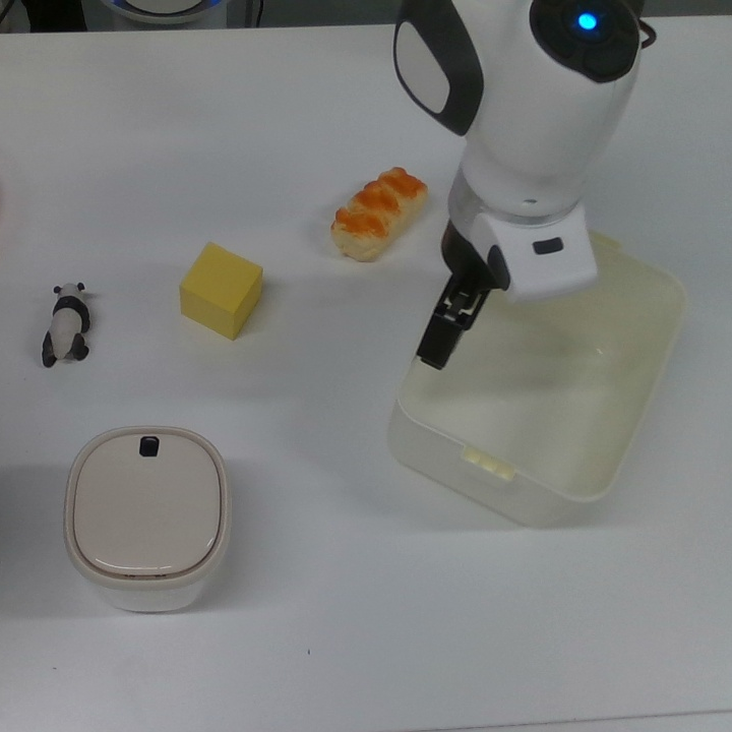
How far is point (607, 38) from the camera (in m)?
0.53
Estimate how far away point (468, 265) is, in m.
0.71
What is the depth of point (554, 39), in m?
0.53
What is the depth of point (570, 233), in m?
0.64
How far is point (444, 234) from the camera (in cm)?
72.7
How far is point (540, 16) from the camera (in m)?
0.54
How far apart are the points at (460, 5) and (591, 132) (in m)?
0.12
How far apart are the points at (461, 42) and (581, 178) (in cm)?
12.7
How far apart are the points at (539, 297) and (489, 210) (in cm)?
7.1
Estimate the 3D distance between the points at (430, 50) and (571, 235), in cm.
16.5
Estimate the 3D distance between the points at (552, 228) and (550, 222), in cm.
0.5
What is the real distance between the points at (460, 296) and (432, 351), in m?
0.05
